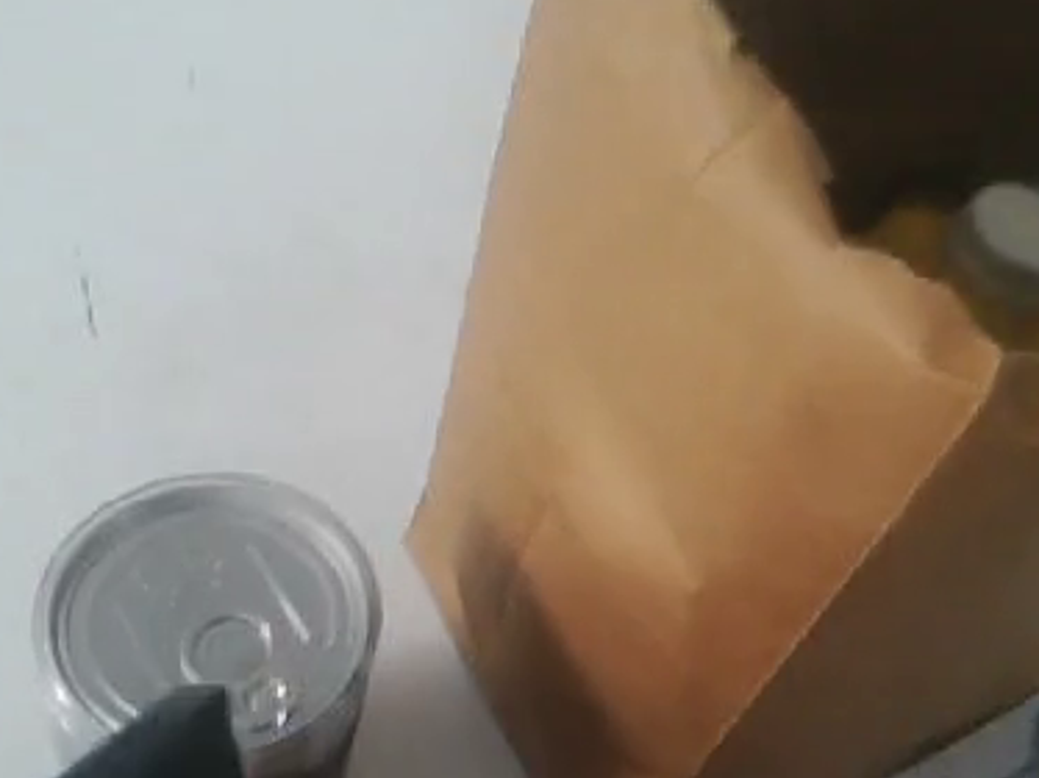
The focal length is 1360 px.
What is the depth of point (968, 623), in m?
0.319
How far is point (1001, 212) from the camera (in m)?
0.413
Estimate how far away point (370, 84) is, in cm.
61.5
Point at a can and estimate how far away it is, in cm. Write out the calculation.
Pixel: (212, 623)
Edges: (45, 569), (366, 700)
Size in the image = √((366 − 45)² + (700 − 569)²) = 347 px
Actual size ≈ 7.6 cm
Depth = focal length × actual size / size in the image = 1360 × 7.6 / 347 = 29.8 cm
